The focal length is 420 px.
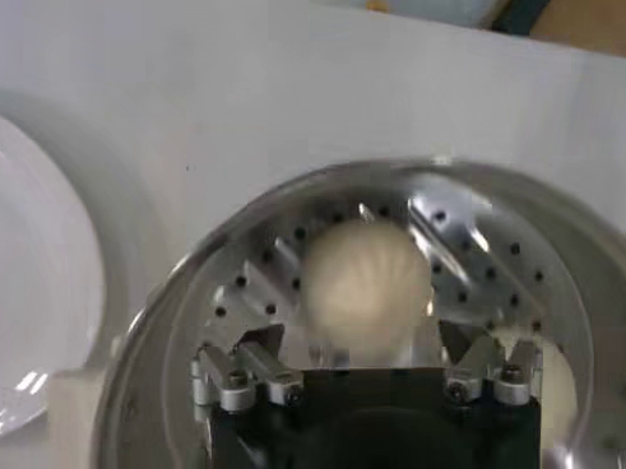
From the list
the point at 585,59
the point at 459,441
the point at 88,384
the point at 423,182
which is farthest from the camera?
the point at 585,59

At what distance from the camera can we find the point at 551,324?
26.5cm

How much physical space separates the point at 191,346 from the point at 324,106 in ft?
0.772

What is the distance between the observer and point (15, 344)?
0.409 metres

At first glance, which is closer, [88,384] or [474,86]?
[88,384]

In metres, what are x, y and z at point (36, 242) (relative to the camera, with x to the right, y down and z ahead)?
(-0.243, 0.008, 0.393)

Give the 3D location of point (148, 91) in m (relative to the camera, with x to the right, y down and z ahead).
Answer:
(-0.142, -0.125, 0.381)

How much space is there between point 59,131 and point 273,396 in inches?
13.67

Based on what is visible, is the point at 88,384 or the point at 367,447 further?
the point at 88,384

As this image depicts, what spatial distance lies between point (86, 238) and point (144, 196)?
59 millimetres

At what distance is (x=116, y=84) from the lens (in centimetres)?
38.0

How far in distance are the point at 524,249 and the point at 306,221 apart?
0.137m

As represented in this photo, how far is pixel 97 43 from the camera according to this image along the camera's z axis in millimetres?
375

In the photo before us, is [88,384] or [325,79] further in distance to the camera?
[325,79]

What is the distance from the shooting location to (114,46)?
0.375 m

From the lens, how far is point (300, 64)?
37.8cm

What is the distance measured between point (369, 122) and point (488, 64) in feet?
0.406

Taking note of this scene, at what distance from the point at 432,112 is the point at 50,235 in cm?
35.9

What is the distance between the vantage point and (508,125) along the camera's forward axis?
0.384 meters

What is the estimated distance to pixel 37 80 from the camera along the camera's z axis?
380 mm

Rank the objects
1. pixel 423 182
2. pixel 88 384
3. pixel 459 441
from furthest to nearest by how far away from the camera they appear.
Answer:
pixel 423 182 > pixel 88 384 > pixel 459 441

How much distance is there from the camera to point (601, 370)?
0.840 feet

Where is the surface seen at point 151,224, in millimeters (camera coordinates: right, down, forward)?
(-147, -9, 399)
